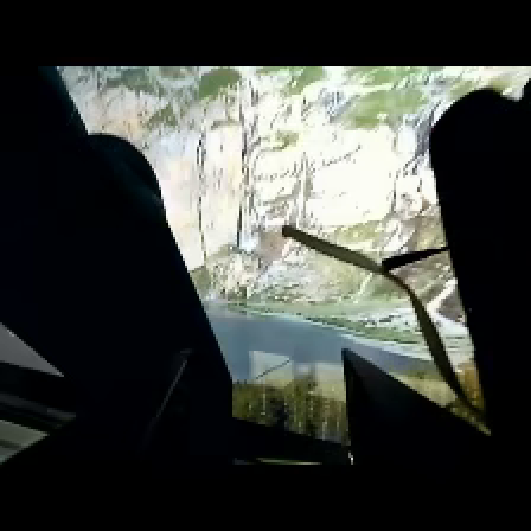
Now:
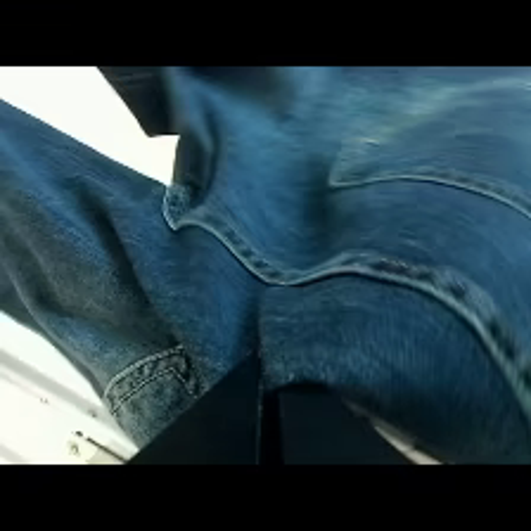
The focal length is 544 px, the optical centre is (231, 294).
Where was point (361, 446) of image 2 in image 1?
on the gripper
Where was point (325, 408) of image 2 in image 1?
on the gripper
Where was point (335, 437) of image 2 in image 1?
on the gripper
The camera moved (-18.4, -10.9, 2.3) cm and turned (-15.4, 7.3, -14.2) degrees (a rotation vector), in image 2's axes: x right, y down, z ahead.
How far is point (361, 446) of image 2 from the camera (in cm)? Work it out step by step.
In image 1: it moves with the camera, so can't triangulate
Estimated depth ≈ 11.0 cm
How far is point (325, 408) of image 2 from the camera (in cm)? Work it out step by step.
In image 1: it moves with the camera, so can't triangulate
Estimated depth ≈ 12.8 cm
